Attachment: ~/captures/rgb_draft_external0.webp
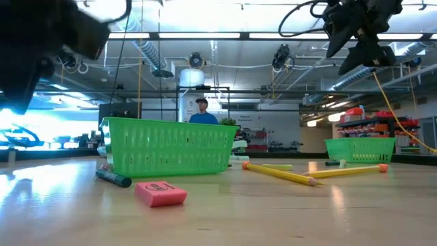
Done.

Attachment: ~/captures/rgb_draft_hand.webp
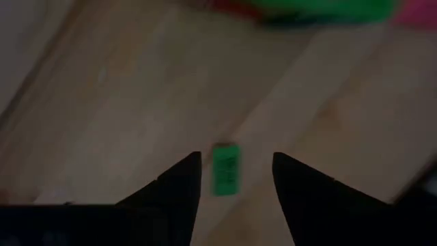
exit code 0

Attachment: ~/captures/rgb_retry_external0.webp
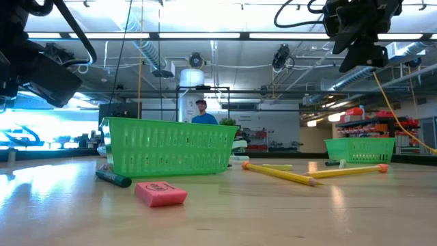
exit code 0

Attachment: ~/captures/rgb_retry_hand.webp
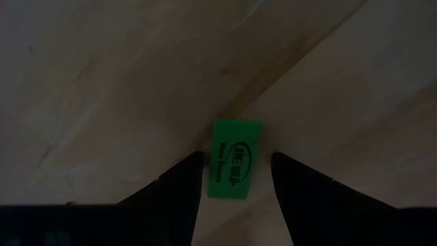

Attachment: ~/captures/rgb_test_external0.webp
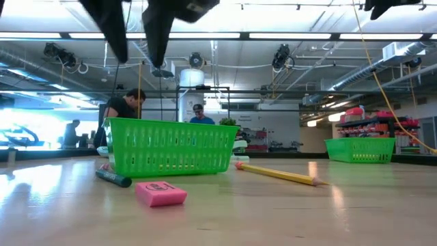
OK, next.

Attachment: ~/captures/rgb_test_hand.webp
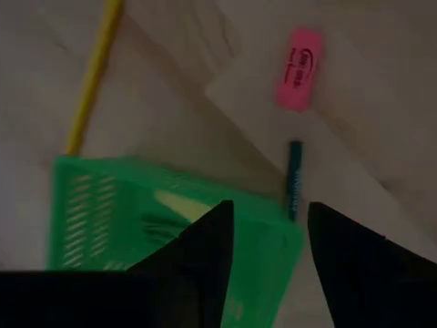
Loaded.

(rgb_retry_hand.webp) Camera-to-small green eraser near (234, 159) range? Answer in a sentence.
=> Seen from the camera, the small green eraser near (234, 159) lies at a depth of 0.109 m.
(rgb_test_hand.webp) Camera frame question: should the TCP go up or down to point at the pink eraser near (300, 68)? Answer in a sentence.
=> To face the pink eraser near (300, 68) head-on, the arm should shift in its camera frame up.
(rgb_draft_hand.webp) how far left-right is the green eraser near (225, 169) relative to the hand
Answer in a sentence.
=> Measured left/right from the fingertips, the green eraser near (225, 169) sits 0.005 m left.
